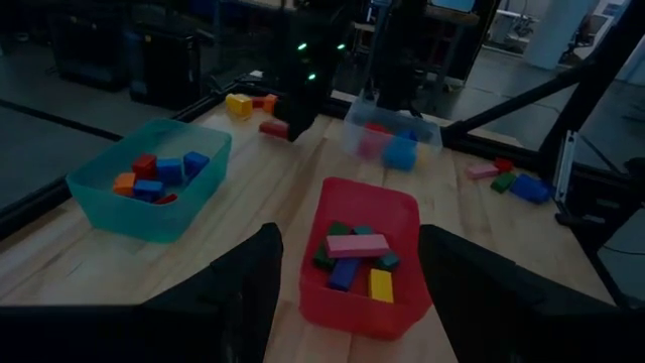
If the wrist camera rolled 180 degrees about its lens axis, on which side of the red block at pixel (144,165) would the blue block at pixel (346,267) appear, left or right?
left
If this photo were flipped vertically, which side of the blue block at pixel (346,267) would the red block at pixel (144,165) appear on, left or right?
left
